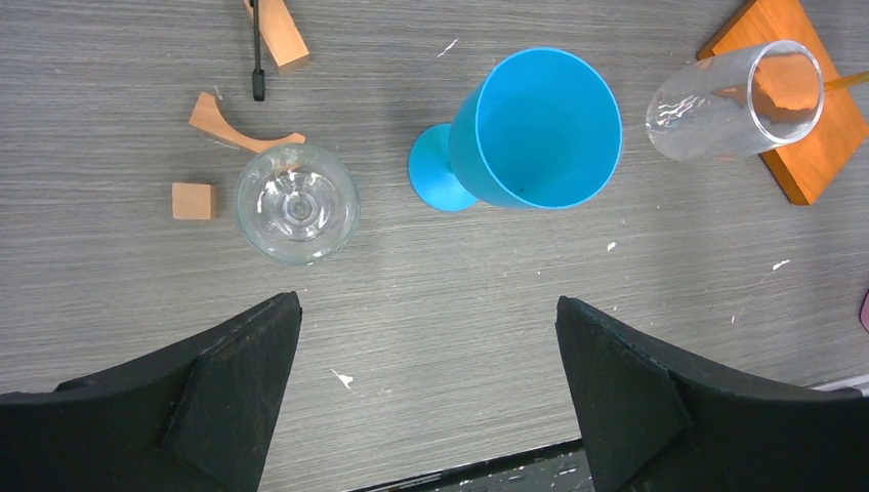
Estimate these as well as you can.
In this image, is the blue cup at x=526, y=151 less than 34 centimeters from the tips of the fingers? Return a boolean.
true
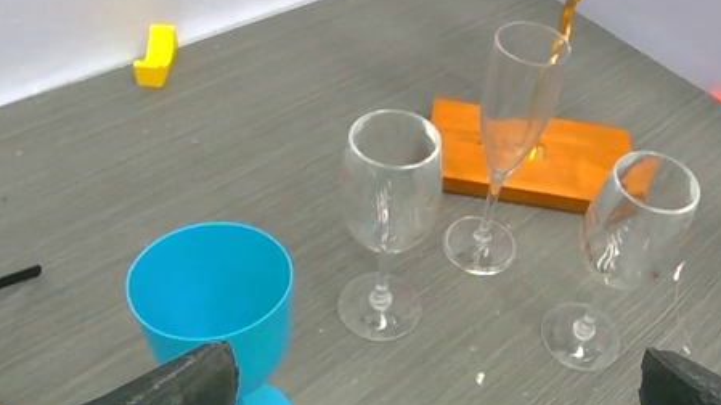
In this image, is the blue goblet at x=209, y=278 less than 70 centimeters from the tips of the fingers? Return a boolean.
true
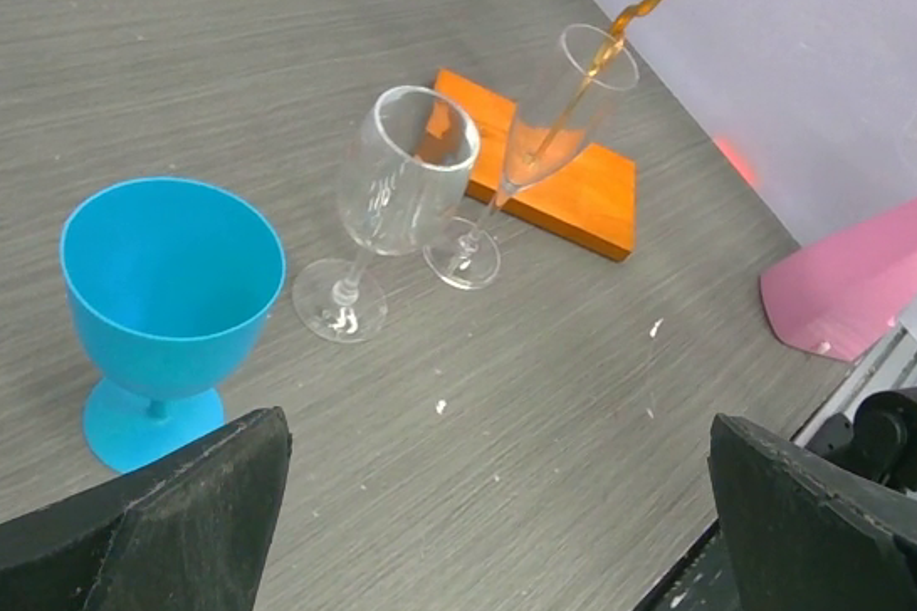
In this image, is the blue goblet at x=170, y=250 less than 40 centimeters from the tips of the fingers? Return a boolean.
true
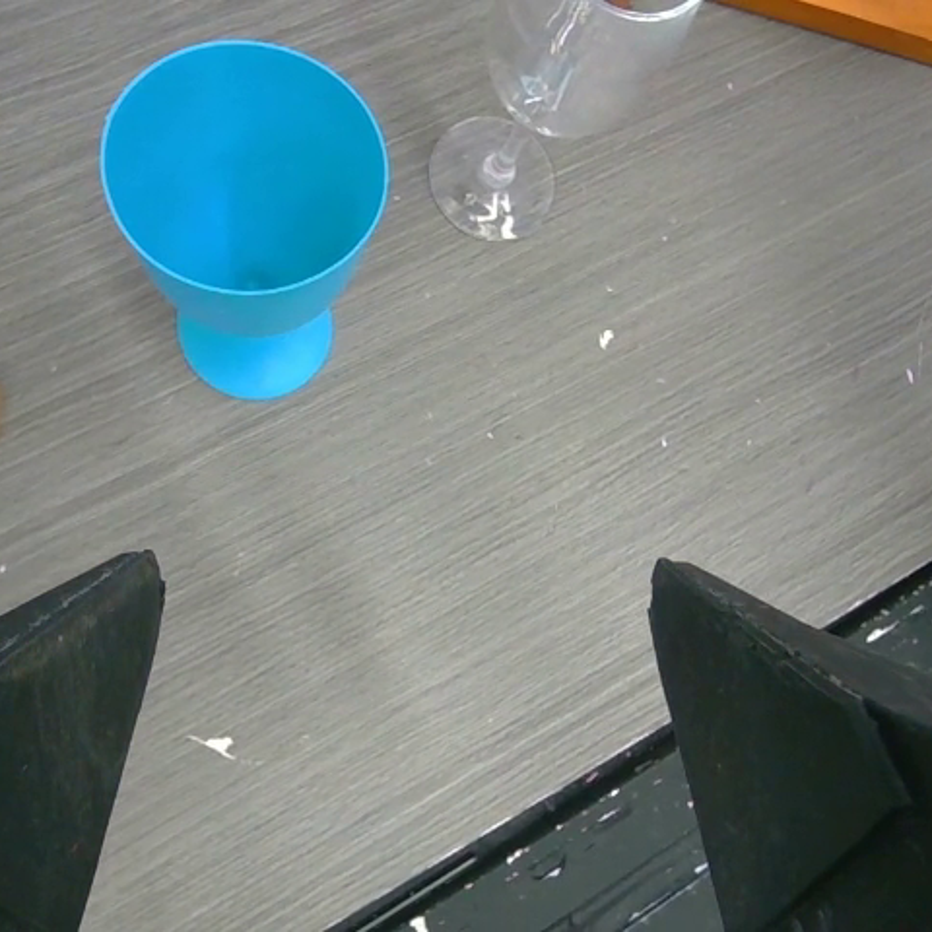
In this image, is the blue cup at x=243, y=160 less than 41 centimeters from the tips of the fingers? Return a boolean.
true
